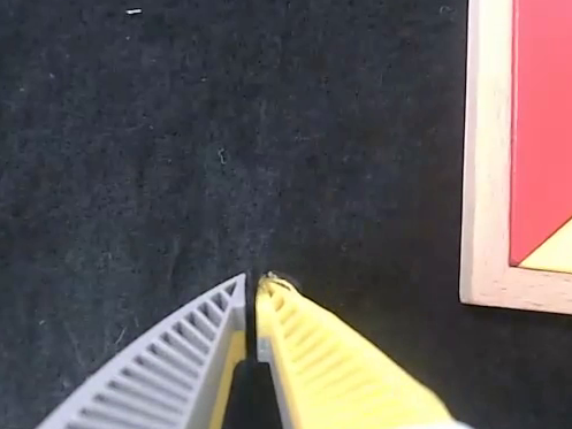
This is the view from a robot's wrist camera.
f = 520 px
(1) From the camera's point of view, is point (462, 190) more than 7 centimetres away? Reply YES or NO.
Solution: YES
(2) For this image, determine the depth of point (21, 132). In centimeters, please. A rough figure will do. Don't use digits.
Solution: Fourteen centimetres
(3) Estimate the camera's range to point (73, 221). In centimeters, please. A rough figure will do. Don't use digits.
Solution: Fourteen centimetres
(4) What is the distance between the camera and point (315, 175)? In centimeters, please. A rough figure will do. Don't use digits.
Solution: Fourteen centimetres
